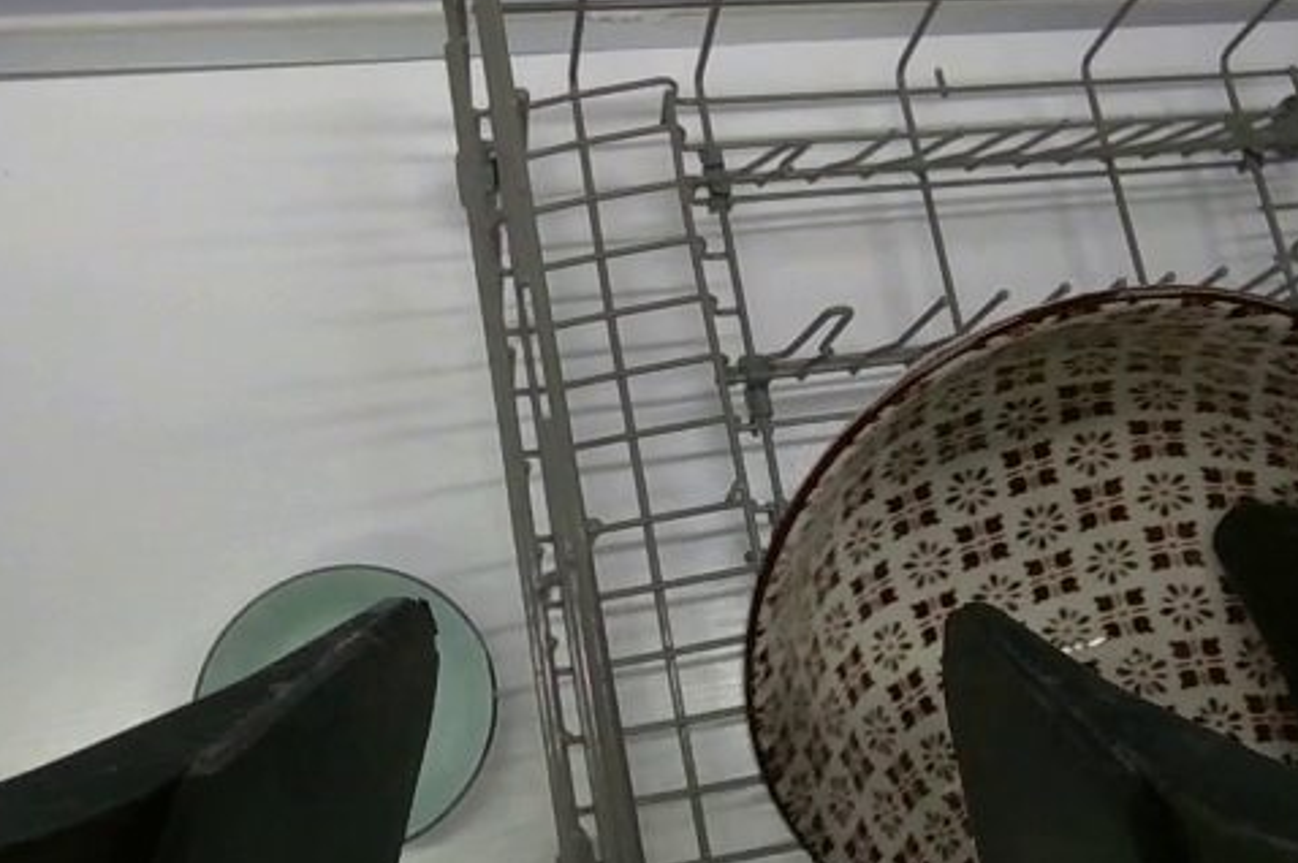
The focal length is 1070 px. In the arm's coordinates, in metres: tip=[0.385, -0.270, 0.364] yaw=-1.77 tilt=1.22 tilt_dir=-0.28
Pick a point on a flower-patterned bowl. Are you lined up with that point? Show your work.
Flower-patterned bowl: pixel (1046, 473)
Spot straight below the gripper: (614, 715)
Gap right in the image ≈ 0.074 m
Gap up in the image ≈ 0.037 m
Image right, in the arm's axes = (cos(yaw), sin(yaw)) = (cos(-1.77), sin(-1.77)) = (-0.198, -0.980)
Image up, in the arm's axes = (-sin(yaw), cos(yaw)) = (0.980, -0.198)
Move = gap right × image right + gap up × image up = 0.074 × (-0.198, -0.980) + 0.037 × (0.980, -0.198) = (0.022, -0.080) m
Target = tip + move = (0.385, -0.270) + (0.022, -0.080) = (0.407, -0.350) m
Length of the move = √(0.022² + (-0.080)²) = 0.083 m
Lined up (within 0.02 m)? 0.083 ≥ 0.02, so no
